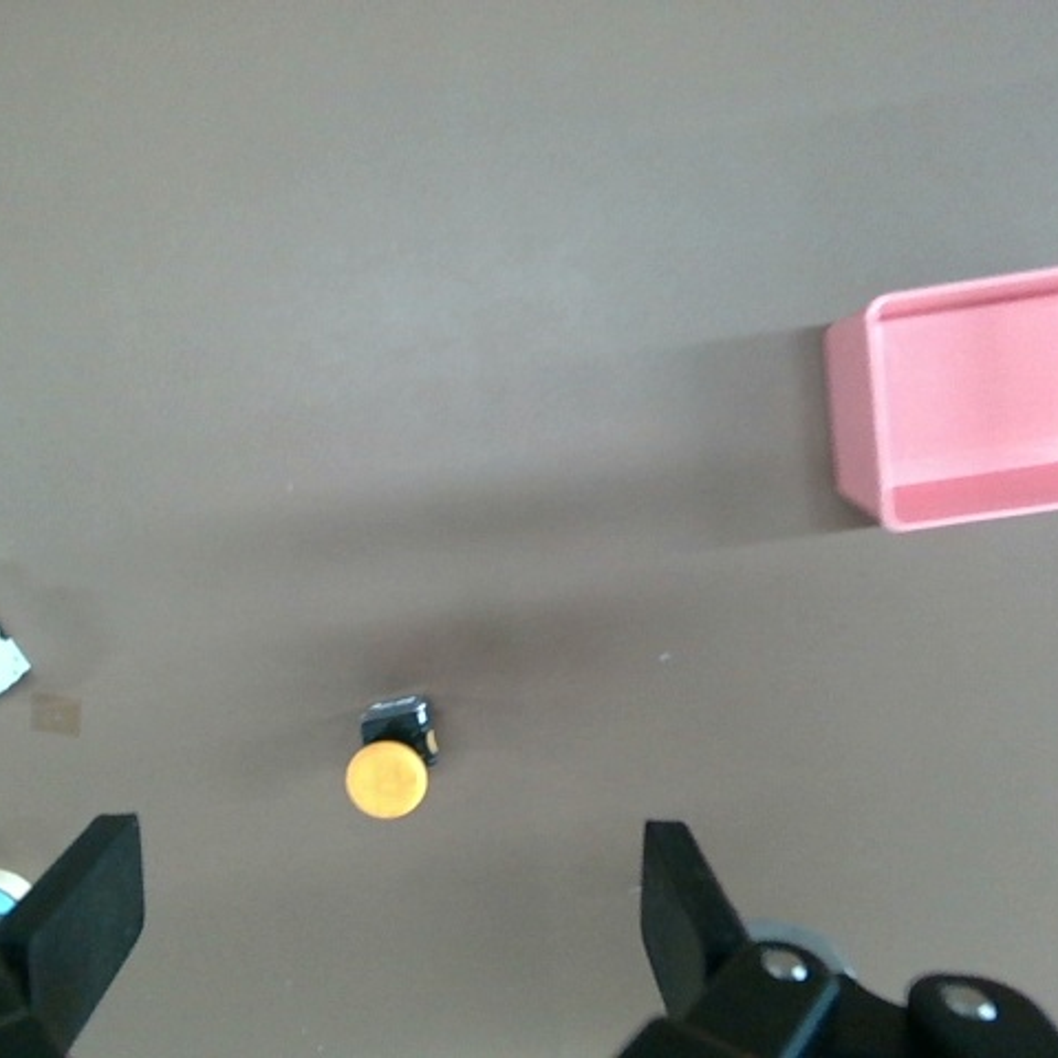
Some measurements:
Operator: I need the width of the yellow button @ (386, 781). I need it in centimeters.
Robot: Approx. 4 cm
